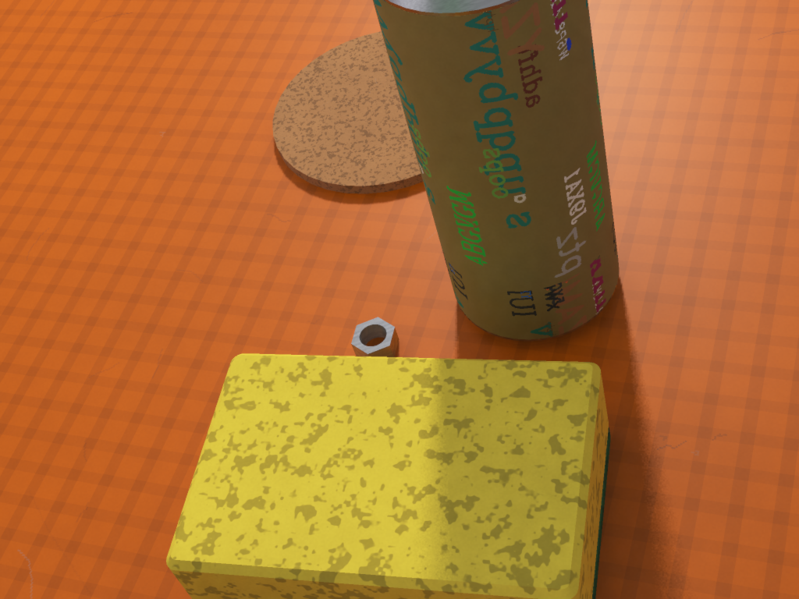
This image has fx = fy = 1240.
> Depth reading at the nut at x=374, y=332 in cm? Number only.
39.8
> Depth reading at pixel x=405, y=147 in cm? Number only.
44.8
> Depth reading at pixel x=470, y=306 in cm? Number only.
38.2
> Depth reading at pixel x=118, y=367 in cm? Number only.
41.5
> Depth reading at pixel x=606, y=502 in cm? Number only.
34.4
